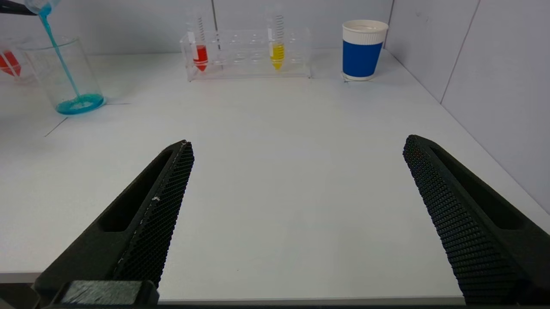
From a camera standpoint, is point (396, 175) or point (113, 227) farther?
point (396, 175)

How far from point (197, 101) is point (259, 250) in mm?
314

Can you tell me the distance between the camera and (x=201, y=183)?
315 mm

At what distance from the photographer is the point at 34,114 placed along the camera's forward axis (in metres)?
0.455

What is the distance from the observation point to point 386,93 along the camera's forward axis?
1.574ft

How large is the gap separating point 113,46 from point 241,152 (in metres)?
0.546

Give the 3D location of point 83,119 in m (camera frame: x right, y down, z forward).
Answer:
(-0.303, -0.060, 0.435)

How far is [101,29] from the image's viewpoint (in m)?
0.654

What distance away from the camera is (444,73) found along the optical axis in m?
0.435

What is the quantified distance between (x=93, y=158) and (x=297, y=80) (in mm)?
357

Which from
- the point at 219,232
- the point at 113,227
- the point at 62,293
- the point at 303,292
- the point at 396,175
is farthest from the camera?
the point at 396,175

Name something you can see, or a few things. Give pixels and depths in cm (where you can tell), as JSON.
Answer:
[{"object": "table", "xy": [279, 171], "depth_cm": 32.8}, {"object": "beaker", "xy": [64, 75]}]

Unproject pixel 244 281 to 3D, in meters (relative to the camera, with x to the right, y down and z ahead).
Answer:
(-0.026, 0.099, 0.223)

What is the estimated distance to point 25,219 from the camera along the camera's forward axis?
28.0cm

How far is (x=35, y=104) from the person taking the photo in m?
0.483

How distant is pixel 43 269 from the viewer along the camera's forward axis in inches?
9.21

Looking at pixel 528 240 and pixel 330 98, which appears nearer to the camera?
pixel 528 240

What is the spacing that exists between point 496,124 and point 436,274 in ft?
0.718
